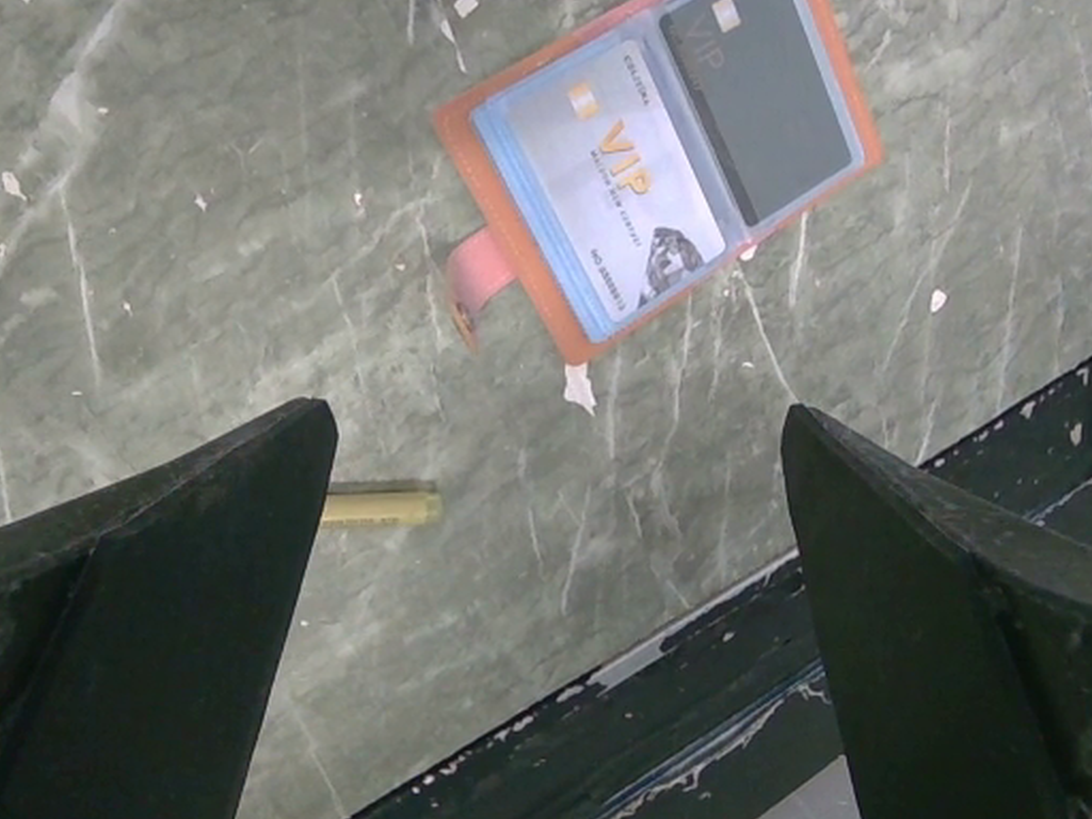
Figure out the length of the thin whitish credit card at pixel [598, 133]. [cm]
Roughly 8.7 centimetres at its longest.
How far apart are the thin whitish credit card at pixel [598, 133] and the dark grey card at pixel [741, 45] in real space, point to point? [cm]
Just about 6.7 centimetres.
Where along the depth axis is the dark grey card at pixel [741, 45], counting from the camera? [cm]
About 30.8 centimetres.
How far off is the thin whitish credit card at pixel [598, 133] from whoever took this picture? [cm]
It's 28.9 centimetres away.
